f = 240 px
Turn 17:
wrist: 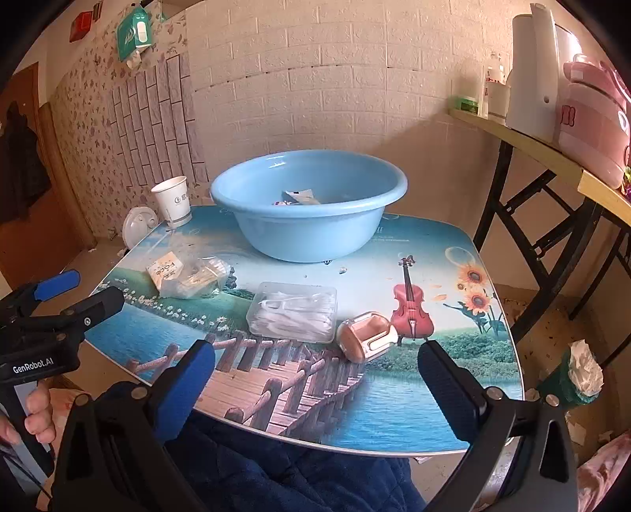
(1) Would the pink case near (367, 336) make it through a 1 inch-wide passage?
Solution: No.
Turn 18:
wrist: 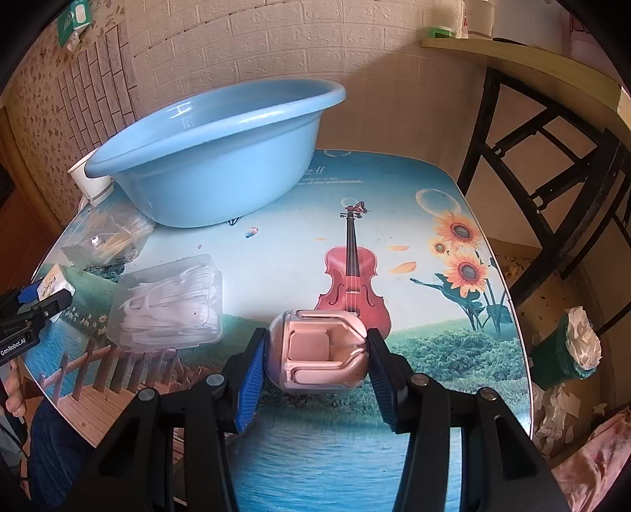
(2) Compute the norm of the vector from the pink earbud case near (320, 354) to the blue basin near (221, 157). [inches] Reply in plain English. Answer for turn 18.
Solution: About 5.1 inches.
